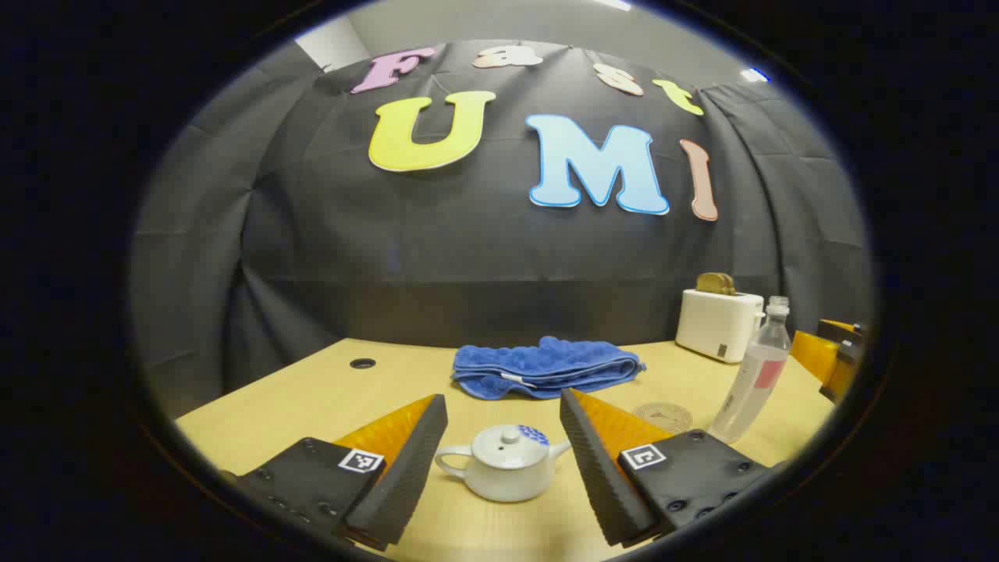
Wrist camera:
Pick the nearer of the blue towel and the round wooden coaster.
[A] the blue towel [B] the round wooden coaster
[B]
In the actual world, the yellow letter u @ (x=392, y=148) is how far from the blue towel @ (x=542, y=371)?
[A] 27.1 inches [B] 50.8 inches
[A]
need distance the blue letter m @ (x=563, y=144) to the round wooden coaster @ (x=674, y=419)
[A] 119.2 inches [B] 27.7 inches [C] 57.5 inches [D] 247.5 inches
[B]
